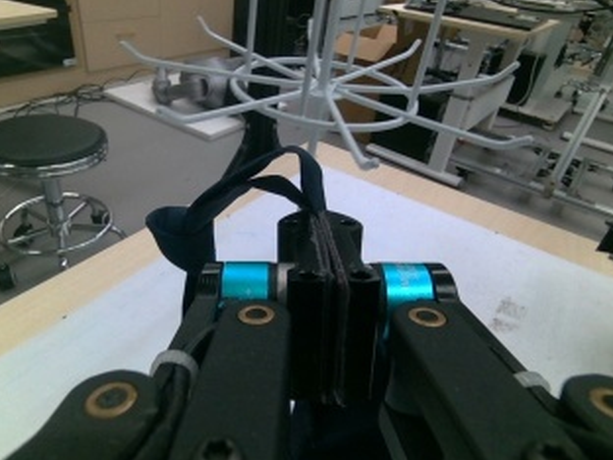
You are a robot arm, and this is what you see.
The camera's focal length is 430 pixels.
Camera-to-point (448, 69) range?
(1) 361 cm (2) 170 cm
1
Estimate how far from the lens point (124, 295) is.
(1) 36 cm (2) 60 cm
1
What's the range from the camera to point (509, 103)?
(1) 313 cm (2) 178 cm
1
